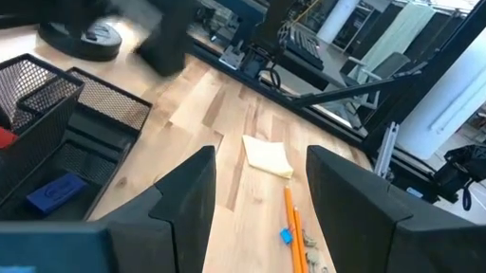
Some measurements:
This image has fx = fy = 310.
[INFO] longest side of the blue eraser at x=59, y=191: 4 centimeters
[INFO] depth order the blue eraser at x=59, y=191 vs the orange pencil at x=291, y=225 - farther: the orange pencil
